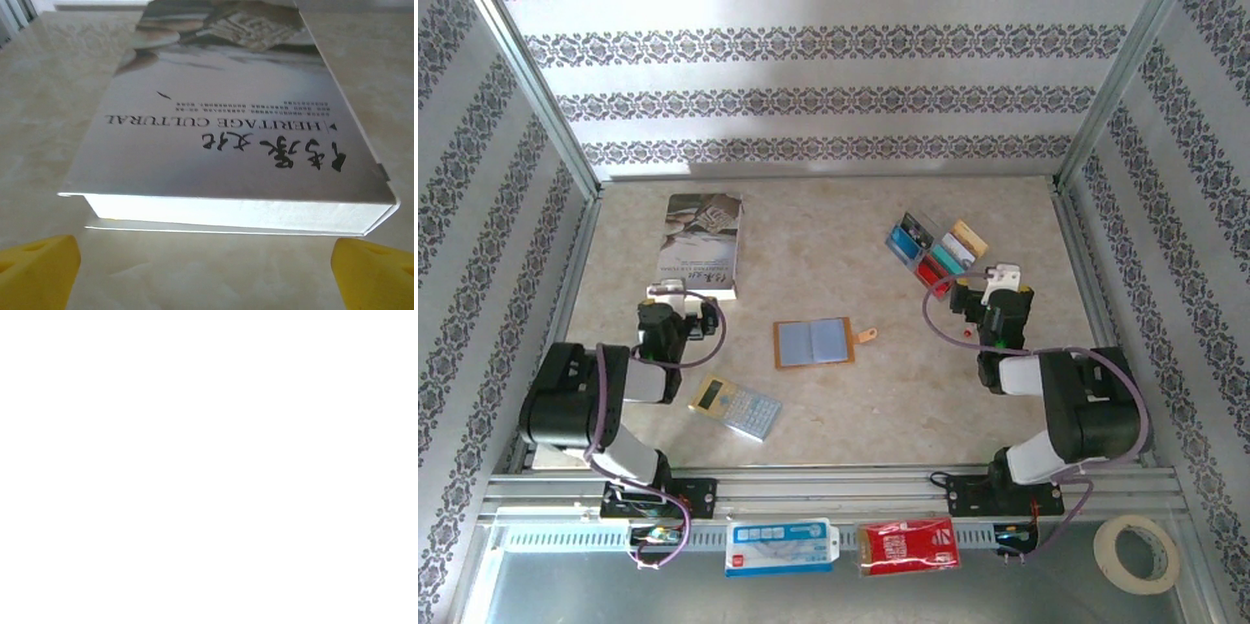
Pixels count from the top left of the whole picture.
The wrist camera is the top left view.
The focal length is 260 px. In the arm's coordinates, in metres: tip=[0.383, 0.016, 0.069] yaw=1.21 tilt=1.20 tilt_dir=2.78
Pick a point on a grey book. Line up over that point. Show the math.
Grey book: pixel (226, 116)
Spot straight below the gripper: (202, 292)
Offset right in the image ≈ 0.014 m
Offset up in the image ≈ 0.092 m
Image right, in the arm's axes = (cos(yaw), sin(yaw)) = (cos(1.21), sin(1.21)) = (0.353, 0.936)
Image up, in the arm's axes = (-sin(yaw), cos(yaw)) = (-0.936, 0.353)
Move = offset right · image right + offset up · image up = 0.014 · (0.353, 0.936) + 0.092 · (-0.936, 0.353) = (-0.081, 0.046) m
New position = tip + move = (0.383, 0.016) + (-0.081, 0.046) = (0.302, 0.062) m
Length of the move = √((-0.081)² + 0.046²) = 0.093 m
Lined up to begin with (within 0.02 m)? 0.093 ≥ 0.02, so no
